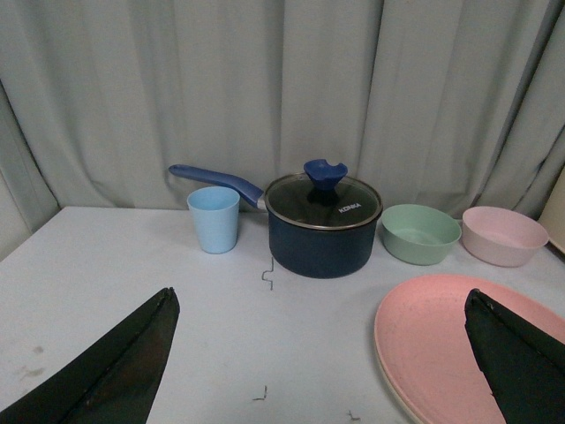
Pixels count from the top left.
**Question:** Can you tell whether the light blue cup is broader than 0.083 m? Reply YES or NO.
**Answer:** NO

**Question:** How much distance separates the camera from the pink bowl, in m?
**Answer:** 0.580 m

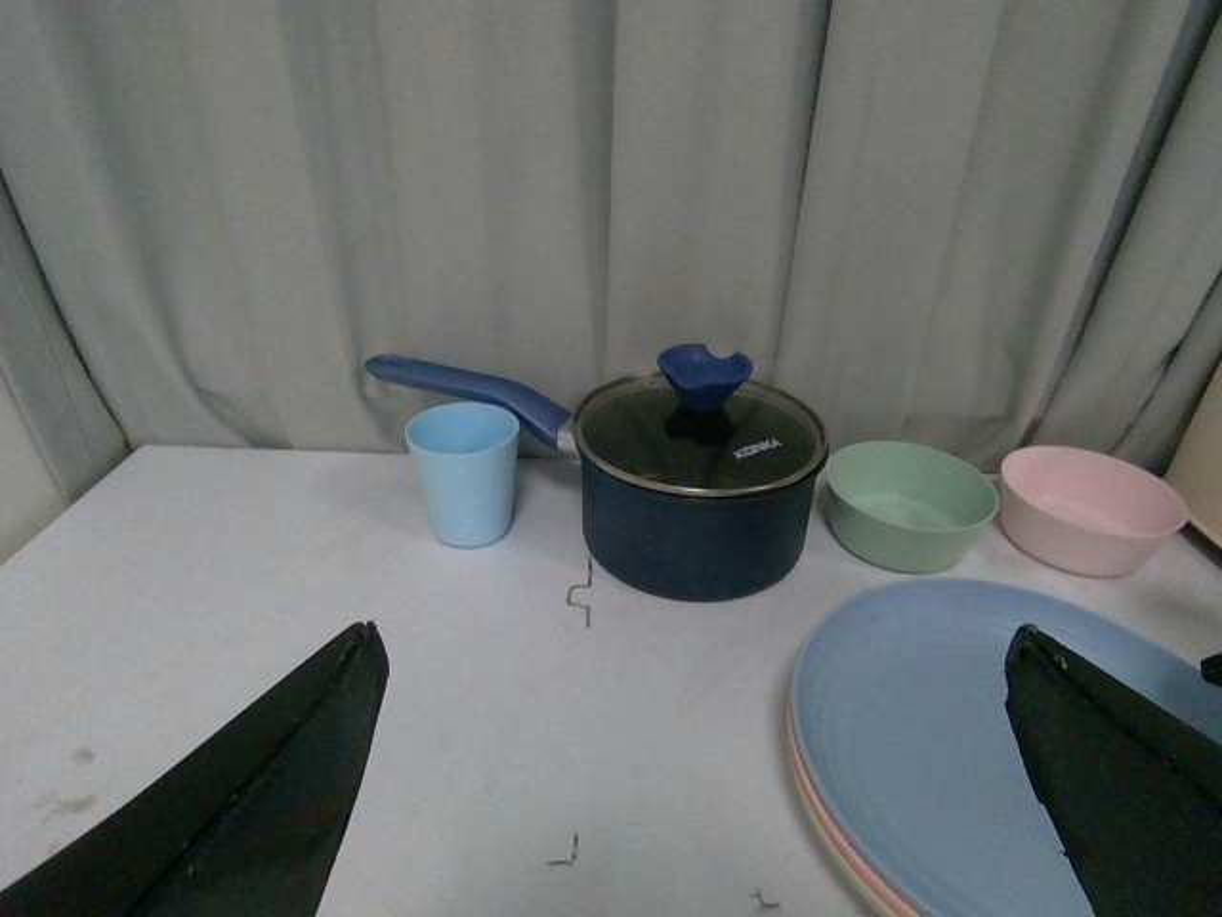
**Question:** How much distance separates the camera from the blue plate, in m?
**Answer:** 0.399 m

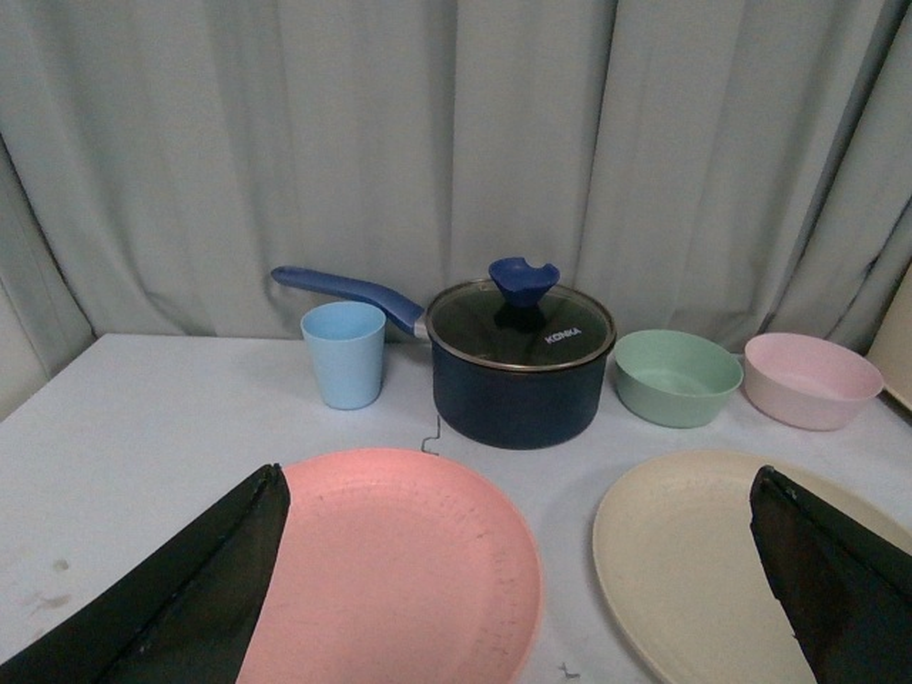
**Question:** How much distance separates the camera from the pink bowl @ (808,395), in m?
**Answer:** 0.509 m

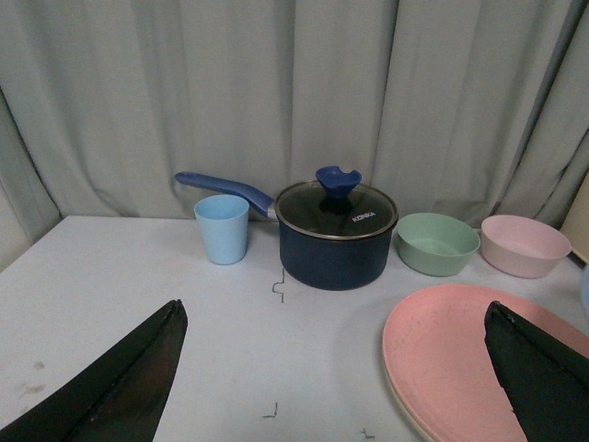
**Question:** How much distance separates the camera from the light blue cup @ (227,226), in m?
**Answer:** 0.495 m

